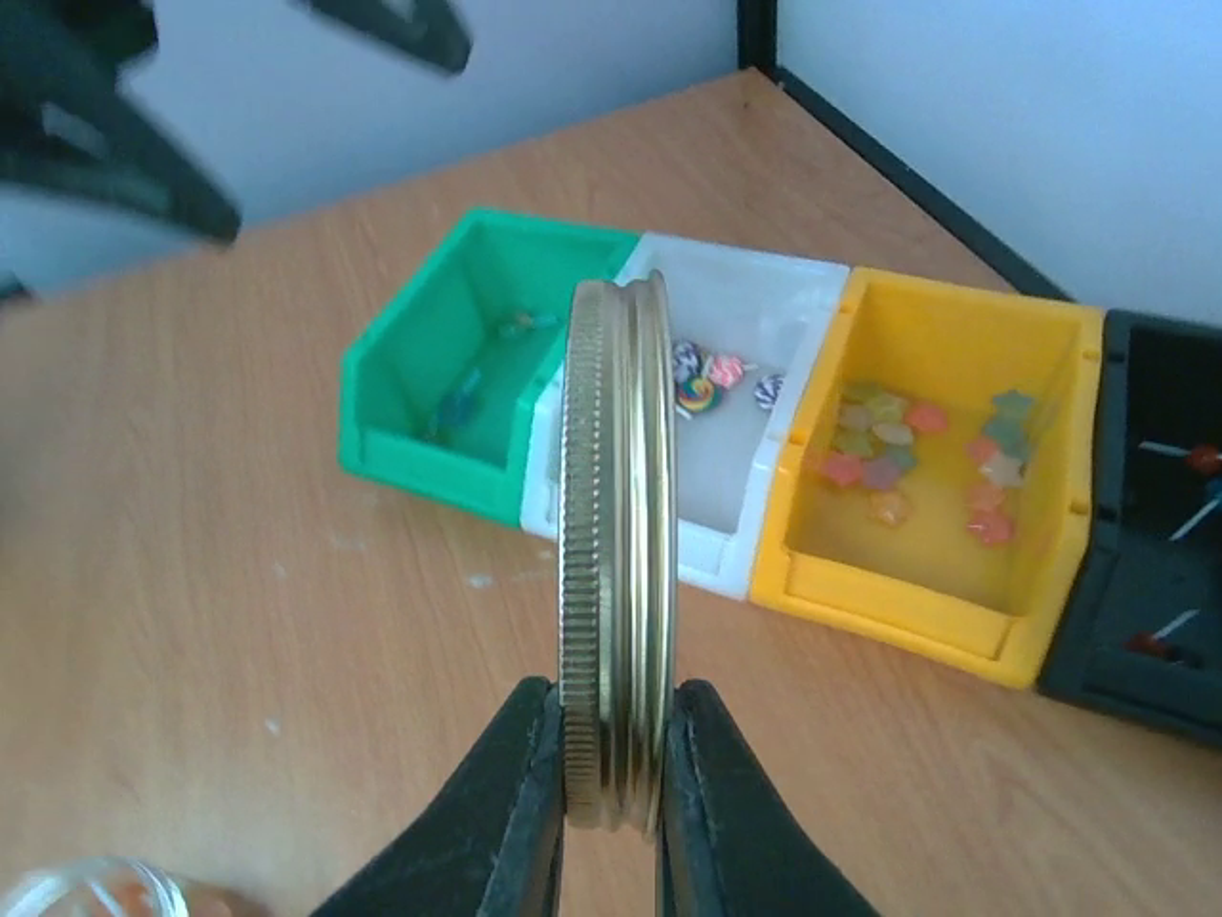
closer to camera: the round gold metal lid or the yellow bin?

the round gold metal lid

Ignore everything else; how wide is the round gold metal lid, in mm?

12 mm

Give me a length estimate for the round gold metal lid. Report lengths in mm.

66 mm

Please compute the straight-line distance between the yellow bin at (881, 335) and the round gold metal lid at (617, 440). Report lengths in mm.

360 mm

